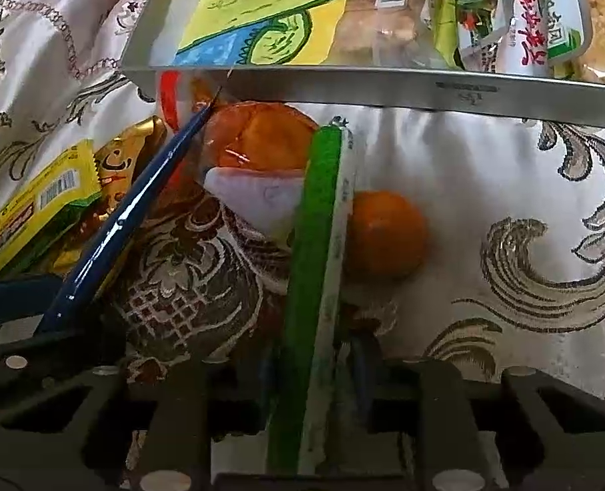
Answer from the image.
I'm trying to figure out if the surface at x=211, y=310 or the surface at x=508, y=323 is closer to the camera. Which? The surface at x=508, y=323.
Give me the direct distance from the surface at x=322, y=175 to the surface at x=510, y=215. Roughly 7.1 cm.
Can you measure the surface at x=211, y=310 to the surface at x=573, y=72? Roughly 16.8 cm.
